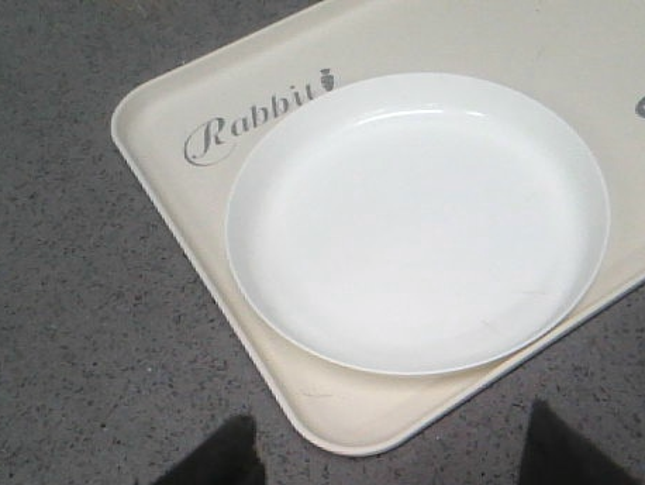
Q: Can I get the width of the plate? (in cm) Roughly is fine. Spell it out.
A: eighteen centimetres
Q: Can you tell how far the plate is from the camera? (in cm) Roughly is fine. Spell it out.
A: thirty-five centimetres
